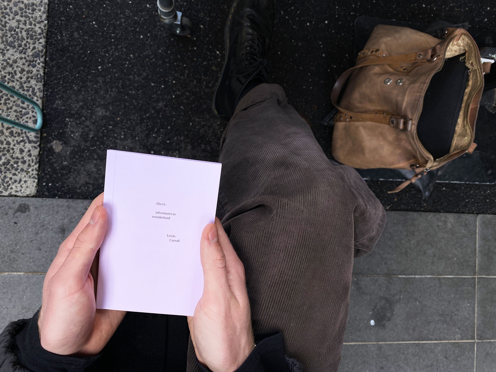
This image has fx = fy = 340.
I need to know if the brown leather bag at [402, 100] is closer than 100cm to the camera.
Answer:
yes
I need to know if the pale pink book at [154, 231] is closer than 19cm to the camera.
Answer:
no
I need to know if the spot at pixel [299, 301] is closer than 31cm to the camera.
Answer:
no
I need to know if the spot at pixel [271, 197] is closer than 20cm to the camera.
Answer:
no
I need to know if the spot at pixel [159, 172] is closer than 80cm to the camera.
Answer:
yes
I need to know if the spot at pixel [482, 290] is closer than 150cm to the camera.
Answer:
yes
